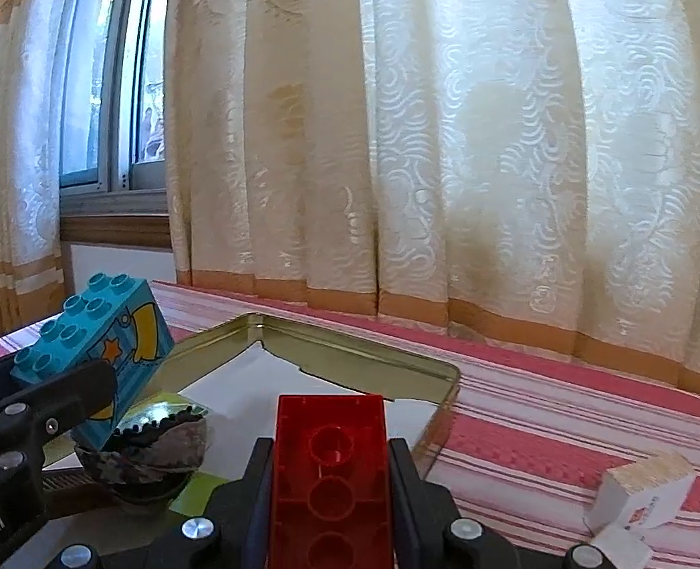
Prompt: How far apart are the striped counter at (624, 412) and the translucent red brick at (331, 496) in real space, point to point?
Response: Approximately 36.4 centimeters

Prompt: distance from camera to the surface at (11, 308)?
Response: Approximately 72.0 centimeters

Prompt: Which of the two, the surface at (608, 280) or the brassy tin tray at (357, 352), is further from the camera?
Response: The surface at (608, 280)

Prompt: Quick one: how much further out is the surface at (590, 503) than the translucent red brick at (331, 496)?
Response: Approximately 11.7 centimeters

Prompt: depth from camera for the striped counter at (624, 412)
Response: Approximately 32.2 centimeters

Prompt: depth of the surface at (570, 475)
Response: Approximately 24.0 centimeters

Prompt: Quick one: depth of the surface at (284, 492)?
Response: Approximately 9.4 centimeters

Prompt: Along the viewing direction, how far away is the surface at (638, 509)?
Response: Approximately 16.7 centimeters

